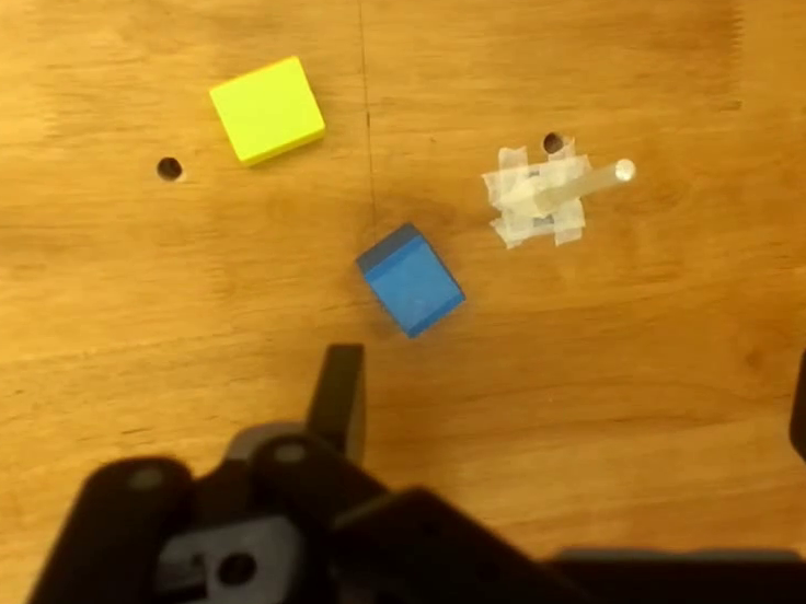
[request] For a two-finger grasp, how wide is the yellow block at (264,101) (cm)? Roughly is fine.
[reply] 3 centimetres.
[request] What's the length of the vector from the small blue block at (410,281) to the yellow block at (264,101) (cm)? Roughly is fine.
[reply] 9 centimetres.
